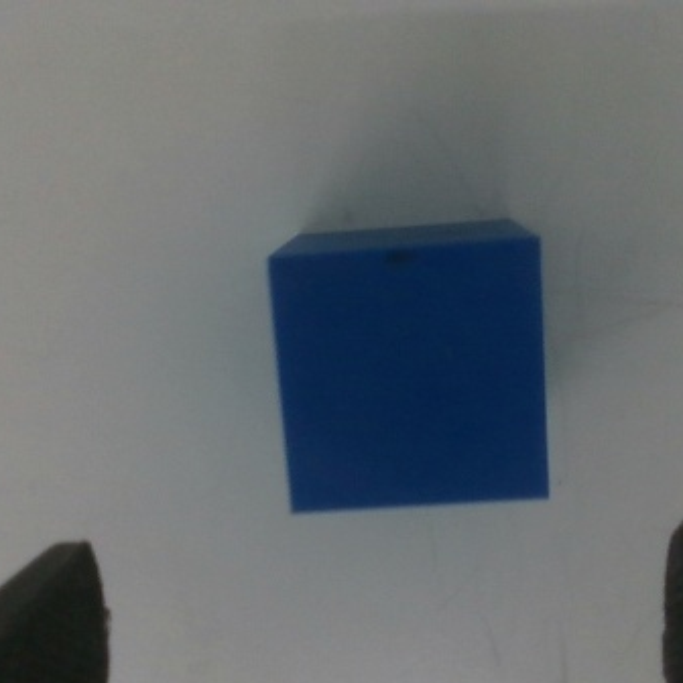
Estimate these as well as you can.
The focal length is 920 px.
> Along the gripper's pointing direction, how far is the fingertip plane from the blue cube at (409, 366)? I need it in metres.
The gripper's remaining advance to be level with the blue cube at (409, 366) is 0.056 metres.
